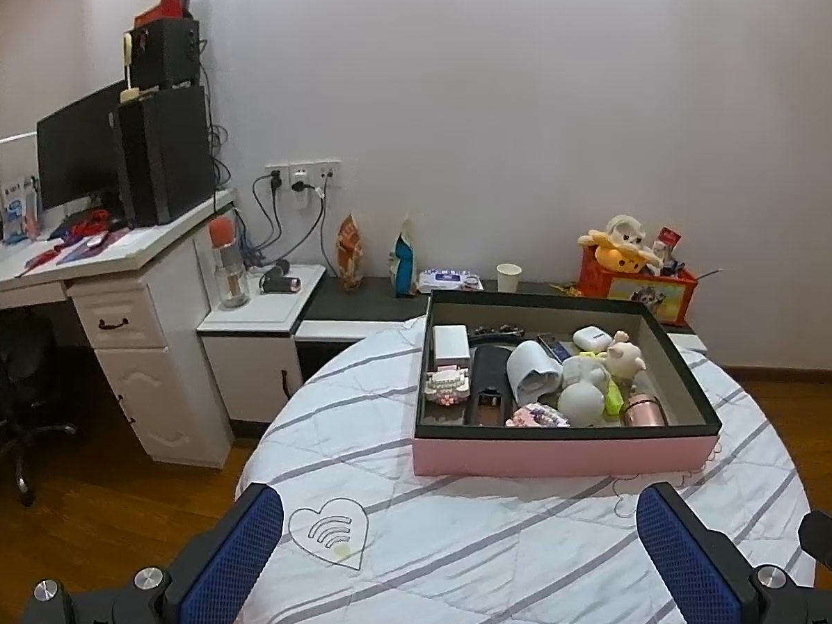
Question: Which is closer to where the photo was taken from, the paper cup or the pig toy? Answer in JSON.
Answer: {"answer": "pig toy"}

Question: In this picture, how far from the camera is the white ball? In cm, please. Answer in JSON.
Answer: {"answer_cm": 39.1}

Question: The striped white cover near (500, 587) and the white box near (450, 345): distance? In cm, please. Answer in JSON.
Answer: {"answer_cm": 26.7}

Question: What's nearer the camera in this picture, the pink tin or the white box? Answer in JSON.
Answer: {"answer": "pink tin"}

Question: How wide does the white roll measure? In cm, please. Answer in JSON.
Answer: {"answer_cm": 5.3}

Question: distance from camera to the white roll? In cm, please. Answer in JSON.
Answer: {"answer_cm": 43.1}

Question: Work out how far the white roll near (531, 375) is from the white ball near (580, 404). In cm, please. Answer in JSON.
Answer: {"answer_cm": 6.3}

